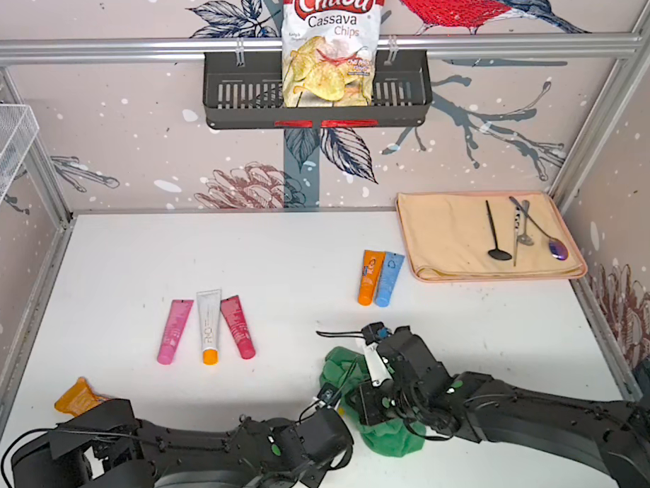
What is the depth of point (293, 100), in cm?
89.4
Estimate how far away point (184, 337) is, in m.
1.018
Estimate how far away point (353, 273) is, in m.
1.112
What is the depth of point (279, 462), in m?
0.628
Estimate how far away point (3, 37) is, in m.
0.947
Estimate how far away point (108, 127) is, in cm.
110.4
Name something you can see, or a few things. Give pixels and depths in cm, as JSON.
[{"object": "red pink toothpaste tube", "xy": [231, 307], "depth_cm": 105.1}, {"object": "white toothpaste tube", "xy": [209, 301], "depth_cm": 105.7}, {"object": "orange toothpaste tube", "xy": [371, 270], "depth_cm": 109.9}, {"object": "magenta toothpaste tube", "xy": [181, 309], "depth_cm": 105.5}, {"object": "patterned handle utensil", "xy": [518, 210], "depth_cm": 122.8}, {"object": "pink tray", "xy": [500, 235], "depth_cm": 118.1}]
